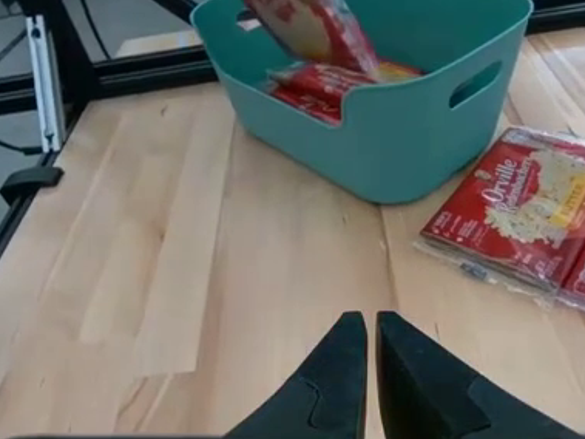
* **the teal basket at x=442, y=23 horizontal side vs hand:** right
* **fingertip plane to the teal basket at x=442, y=23 (cm):** 40.8
